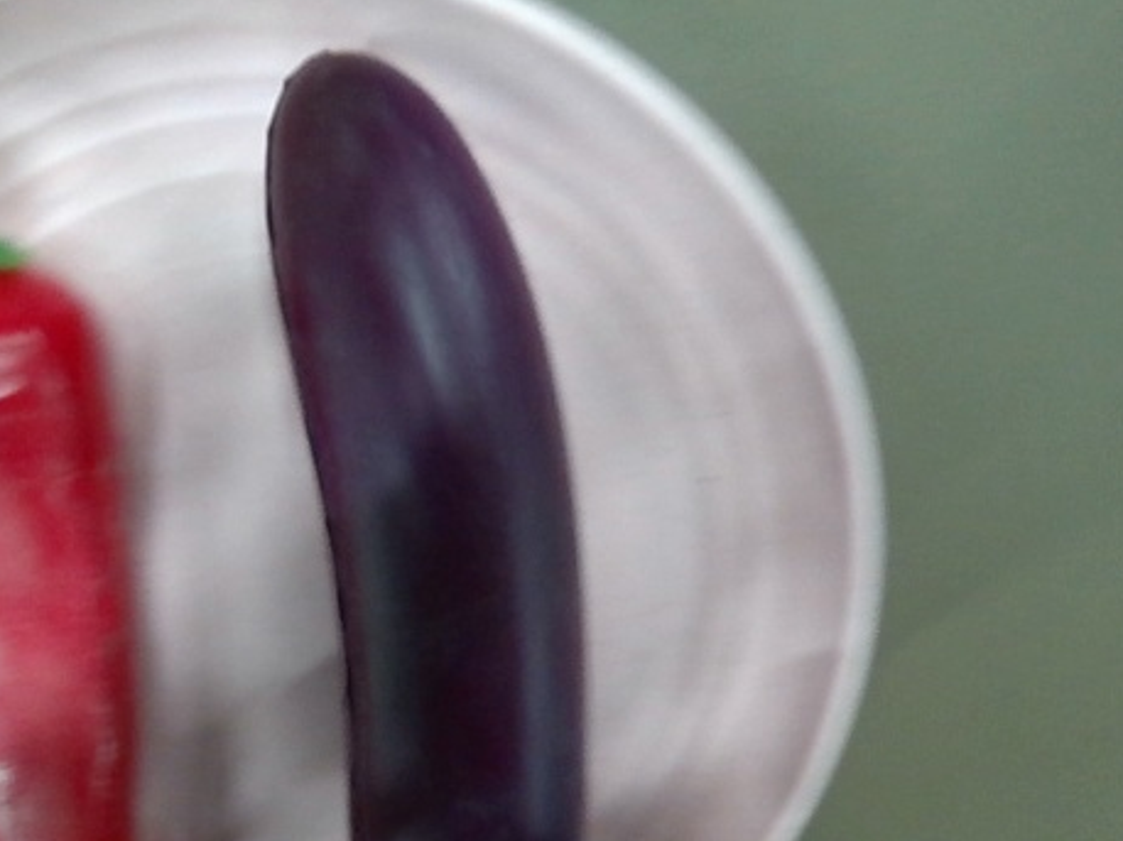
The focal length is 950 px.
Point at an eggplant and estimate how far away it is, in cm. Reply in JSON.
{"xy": [437, 606], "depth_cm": 12.5}
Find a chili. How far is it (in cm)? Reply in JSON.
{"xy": [8, 577], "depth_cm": 14.6}
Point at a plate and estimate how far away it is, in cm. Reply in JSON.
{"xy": [783, 410], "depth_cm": 17.1}
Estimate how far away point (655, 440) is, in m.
0.16
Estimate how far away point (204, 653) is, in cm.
16.5
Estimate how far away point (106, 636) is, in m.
0.15
